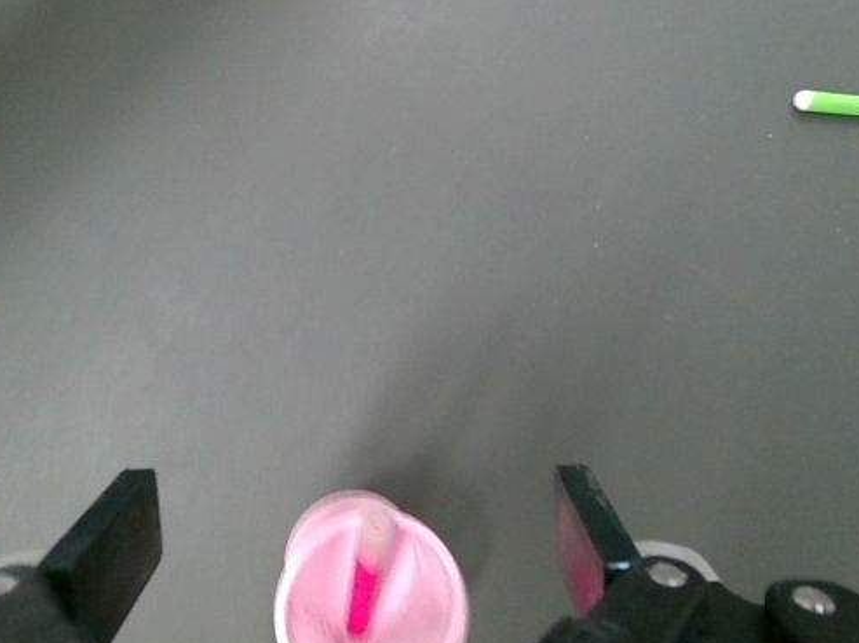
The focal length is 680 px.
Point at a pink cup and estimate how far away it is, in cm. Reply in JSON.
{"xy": [420, 614], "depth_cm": 35.3}
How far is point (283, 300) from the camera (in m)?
0.441
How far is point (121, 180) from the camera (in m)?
0.441
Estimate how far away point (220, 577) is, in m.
0.402
